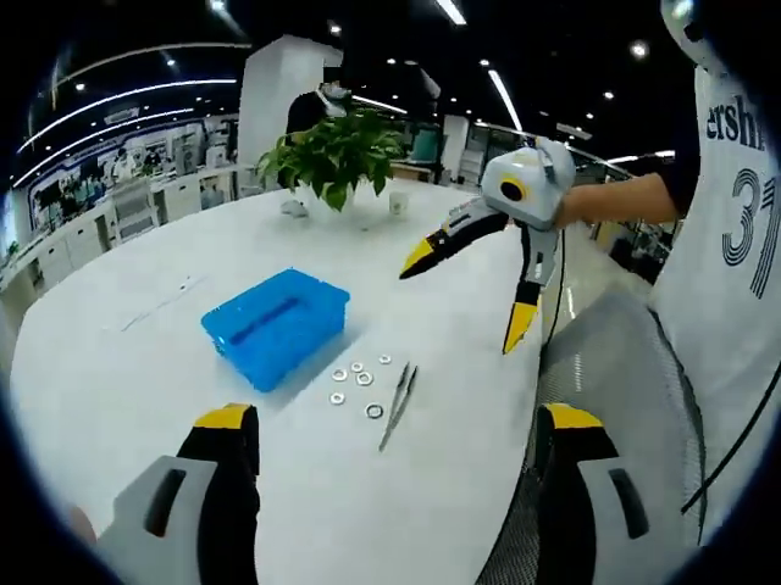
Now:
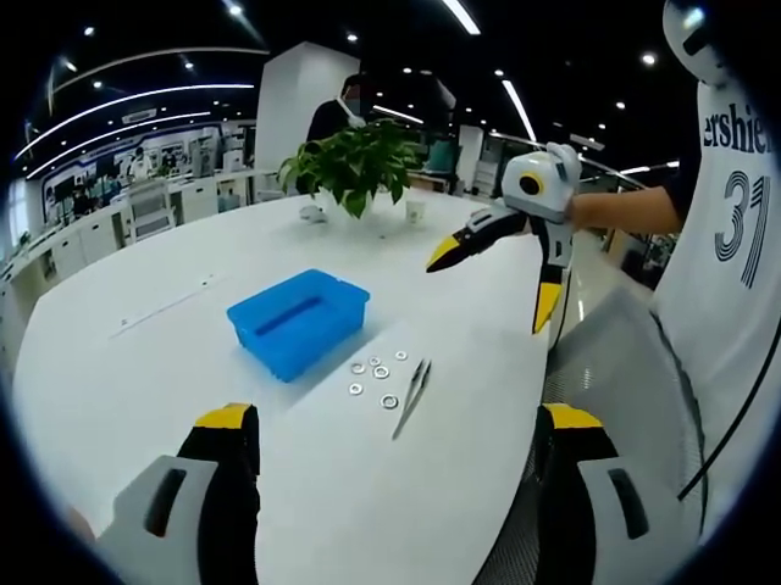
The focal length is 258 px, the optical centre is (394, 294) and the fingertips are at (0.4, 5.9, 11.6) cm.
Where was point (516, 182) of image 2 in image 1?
[497, 186]
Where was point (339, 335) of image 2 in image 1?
[319, 340]
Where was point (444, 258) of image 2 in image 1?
[417, 265]
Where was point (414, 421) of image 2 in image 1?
[401, 430]
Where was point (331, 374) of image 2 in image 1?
[312, 382]
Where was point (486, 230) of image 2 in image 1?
[462, 233]
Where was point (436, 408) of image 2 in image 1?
[423, 416]
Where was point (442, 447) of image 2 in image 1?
[429, 457]
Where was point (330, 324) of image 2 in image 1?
[309, 328]
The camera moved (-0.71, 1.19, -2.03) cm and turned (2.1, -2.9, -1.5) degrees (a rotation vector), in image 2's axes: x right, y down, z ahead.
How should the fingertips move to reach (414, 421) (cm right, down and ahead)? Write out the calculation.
Match in image 1: (401, 430)
Lens distortion: too large to triangulate
Estimated depth ≈ 24.6 cm
Right of the camera ≈ 2.1 cm
Down from the camera ≈ 13.3 cm
Offset = (right, down, depth) - fingertips = (2.1, 13.3, 24.6) - (0.4, 5.9, 11.6) = (1.7, 7.4, 13.0) cm
If I closed now, would that point be between the fingertips? no
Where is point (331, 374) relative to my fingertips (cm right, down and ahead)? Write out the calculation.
Match in image 1: (312, 382)
Lens distortion: too large to triangulate
Estimated depth ≈ 29.0 cm
Right of the camera ≈ -7.5 cm
Down from the camera ≈ 9.6 cm
Offset = (right, down, depth) - fingertips = (-7.5, 9.6, 29.0) - (0.4, 5.9, 11.6) = (-7.9, 3.7, 17.4) cm
If I closed now, would that point be between the fingertips? no
